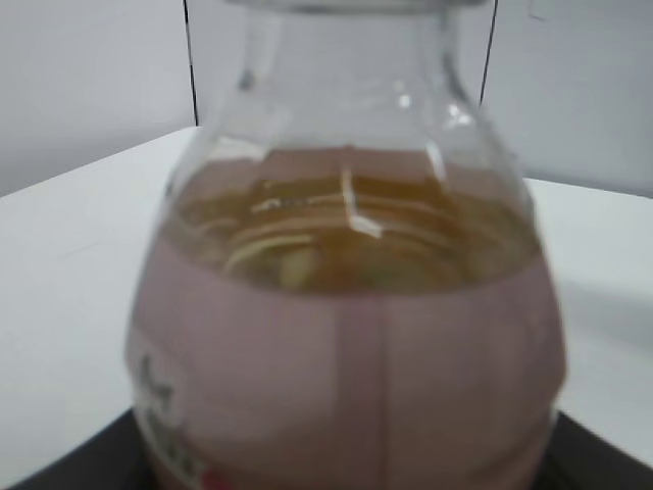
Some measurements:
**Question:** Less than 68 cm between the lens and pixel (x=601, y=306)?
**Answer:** Yes

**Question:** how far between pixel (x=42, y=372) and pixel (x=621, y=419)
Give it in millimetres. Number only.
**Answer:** 258

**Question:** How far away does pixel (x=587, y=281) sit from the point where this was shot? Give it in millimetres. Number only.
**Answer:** 308

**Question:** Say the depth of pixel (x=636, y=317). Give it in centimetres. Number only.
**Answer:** 27.8

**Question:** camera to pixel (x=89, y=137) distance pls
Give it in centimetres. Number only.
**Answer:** 49.3

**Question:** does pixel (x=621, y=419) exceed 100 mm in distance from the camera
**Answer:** Yes

